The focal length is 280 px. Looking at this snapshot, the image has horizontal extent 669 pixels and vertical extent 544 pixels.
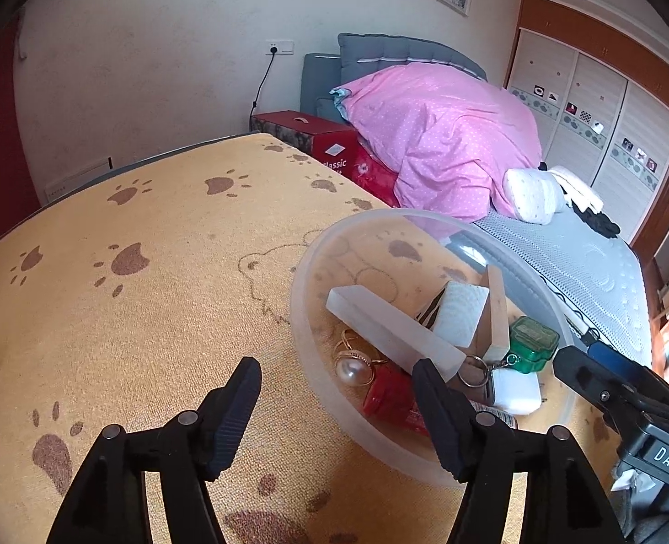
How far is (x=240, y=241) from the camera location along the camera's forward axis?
23.6cm

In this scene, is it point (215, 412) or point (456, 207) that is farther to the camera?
point (456, 207)

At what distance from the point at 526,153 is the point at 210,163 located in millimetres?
1547

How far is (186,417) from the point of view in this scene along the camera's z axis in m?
0.071

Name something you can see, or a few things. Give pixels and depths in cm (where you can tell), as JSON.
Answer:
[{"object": "white bar", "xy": [389, 331], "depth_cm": 15.1}, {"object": "gold pearl ring", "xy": [351, 370]}, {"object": "clear plastic bowl", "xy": [299, 293]}]

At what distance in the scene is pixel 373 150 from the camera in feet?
3.976

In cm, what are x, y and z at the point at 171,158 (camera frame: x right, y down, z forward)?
(-24.6, -17.6, 35.1)

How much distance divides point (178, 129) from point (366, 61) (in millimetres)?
1064

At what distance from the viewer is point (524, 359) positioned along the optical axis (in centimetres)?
14.8

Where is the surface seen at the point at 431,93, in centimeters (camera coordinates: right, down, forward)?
(43.1, -80.9, 102.8)

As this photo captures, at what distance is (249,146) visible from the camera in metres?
0.399

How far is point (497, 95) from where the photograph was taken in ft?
4.048

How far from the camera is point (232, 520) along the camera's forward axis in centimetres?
9.2

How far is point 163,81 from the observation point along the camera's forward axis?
92.2cm

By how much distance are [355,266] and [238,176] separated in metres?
0.197

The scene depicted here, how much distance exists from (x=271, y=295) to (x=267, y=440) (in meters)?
0.102

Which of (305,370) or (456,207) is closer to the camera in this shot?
(305,370)

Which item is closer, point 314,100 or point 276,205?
point 276,205
